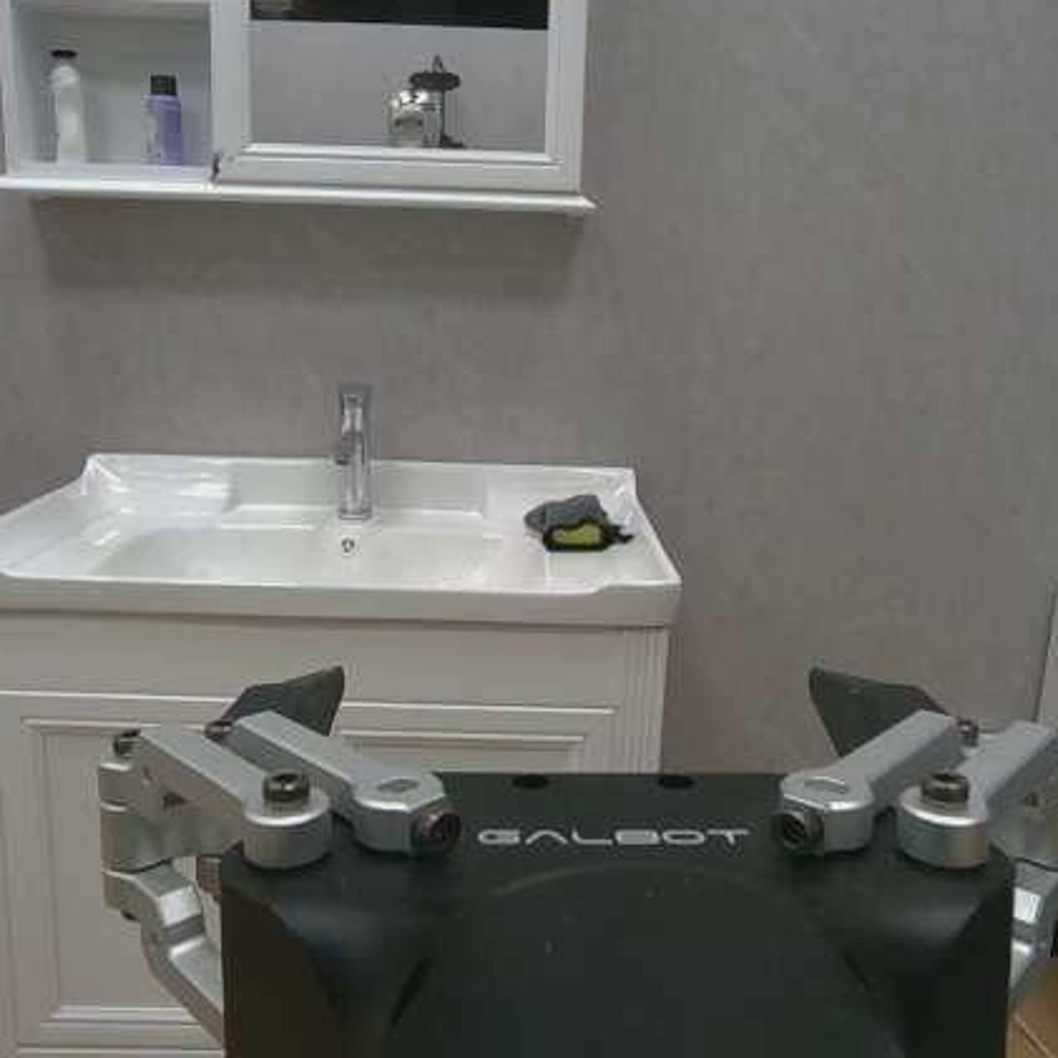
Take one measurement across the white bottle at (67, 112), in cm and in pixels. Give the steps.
Physical size ≈ 14.6 cm
Edge pixels: (62, 48), (72, 161)
Apparent size = √((72 − 62)² + (161 − 48)²) = 113 px
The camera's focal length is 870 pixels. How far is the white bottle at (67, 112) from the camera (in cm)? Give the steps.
Depth = focal length × physical size / apparent size = 870 × 14.6 / 113 = 112.4 cm
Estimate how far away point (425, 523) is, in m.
1.227
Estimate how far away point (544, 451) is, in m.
1.294
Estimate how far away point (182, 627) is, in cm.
88.6
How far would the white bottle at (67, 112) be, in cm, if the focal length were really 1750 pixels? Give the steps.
Depth = focal length × physical size / apparent size = 1750 × 14.6 / 113 = 226.1 cm
